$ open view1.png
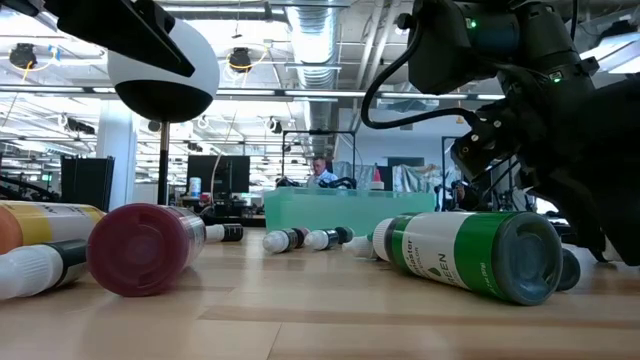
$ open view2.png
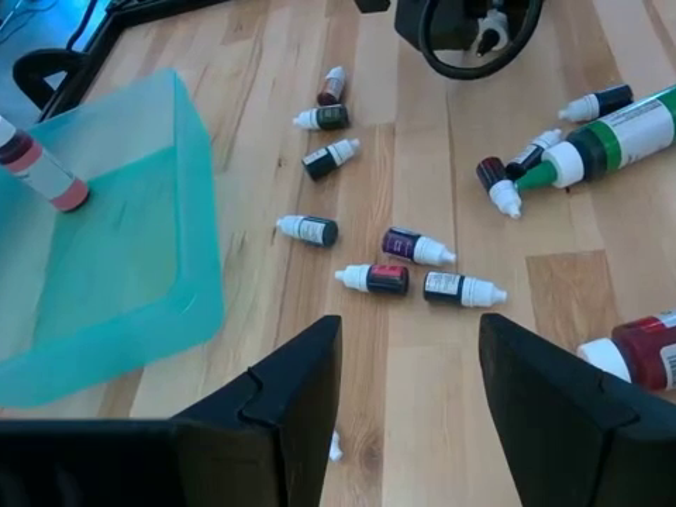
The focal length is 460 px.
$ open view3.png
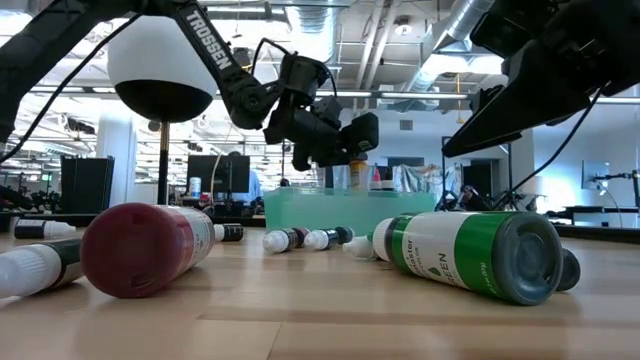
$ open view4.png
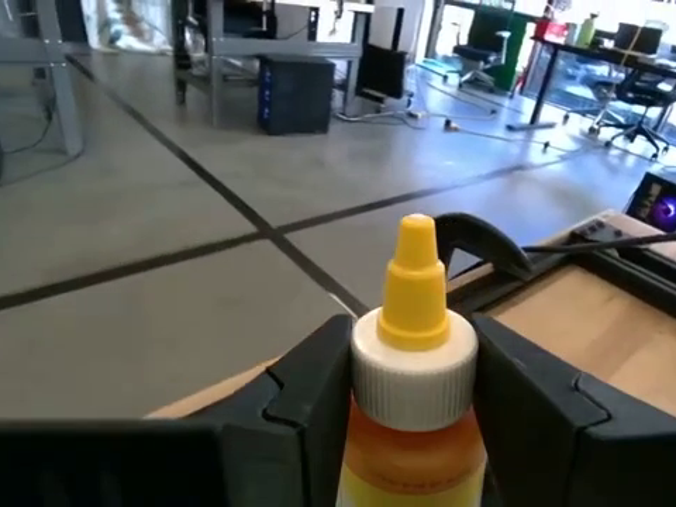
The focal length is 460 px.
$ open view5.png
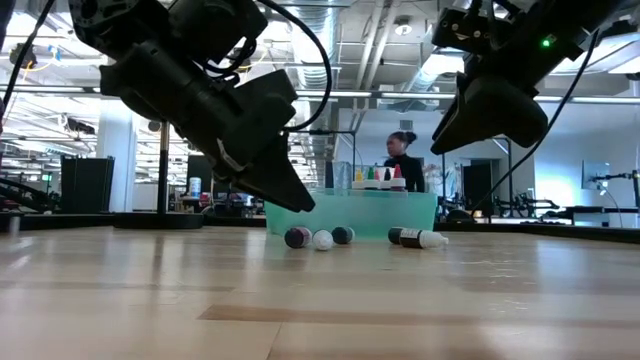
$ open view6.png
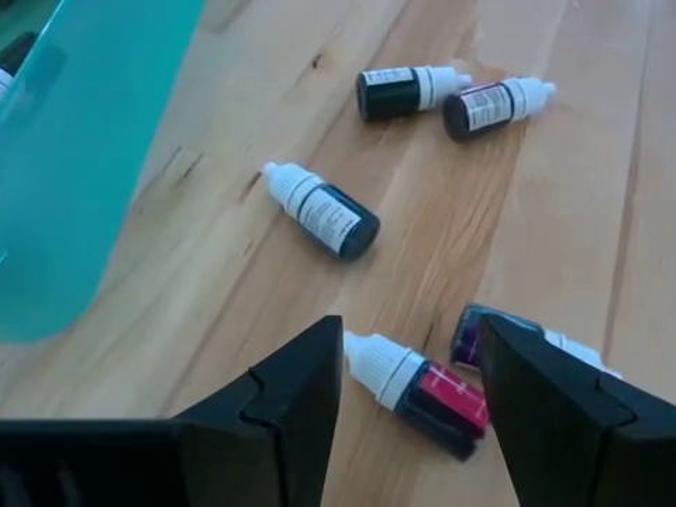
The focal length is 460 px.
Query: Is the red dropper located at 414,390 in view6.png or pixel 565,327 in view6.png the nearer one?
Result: It's the red dropper located at 414,390 in view6.png.
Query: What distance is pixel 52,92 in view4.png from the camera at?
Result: Roughly 2453 millimetres.
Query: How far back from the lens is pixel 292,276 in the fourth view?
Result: 1738 millimetres or so.
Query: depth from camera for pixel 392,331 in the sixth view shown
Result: Roughly 148 millimetres.
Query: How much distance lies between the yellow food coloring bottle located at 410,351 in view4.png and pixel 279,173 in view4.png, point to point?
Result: Somewhere around 2511 millimetres.
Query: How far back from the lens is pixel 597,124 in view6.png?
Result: The camera is 191 millimetres from pixel 597,124 in view6.png.
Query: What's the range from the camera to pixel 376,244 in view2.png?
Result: Maybe 323 millimetres.
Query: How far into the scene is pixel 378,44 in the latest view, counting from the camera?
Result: Around 224 millimetres.
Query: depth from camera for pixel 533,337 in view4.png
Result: That's 327 millimetres.
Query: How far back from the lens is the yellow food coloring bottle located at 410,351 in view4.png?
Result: Depth: 89 millimetres.
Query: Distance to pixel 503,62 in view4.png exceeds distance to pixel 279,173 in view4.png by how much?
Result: Depth difference is 1720 millimetres.
